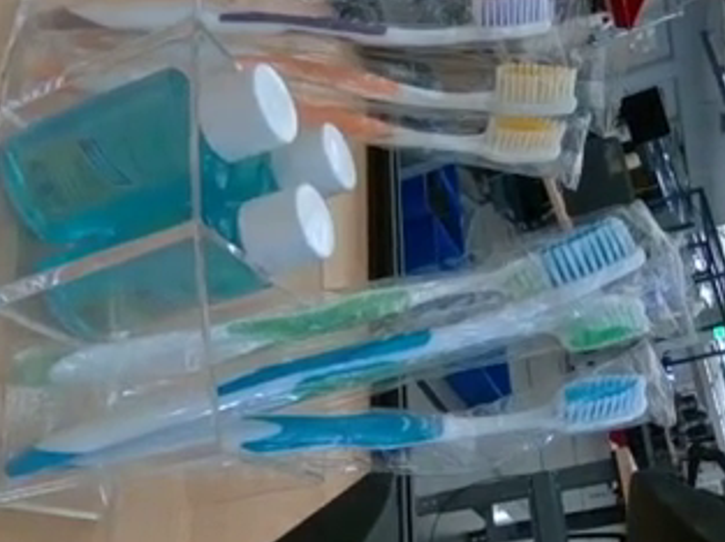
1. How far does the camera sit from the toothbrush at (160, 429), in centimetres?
19.7
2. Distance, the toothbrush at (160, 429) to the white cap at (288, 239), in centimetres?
6.2
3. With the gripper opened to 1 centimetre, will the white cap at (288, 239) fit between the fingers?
no
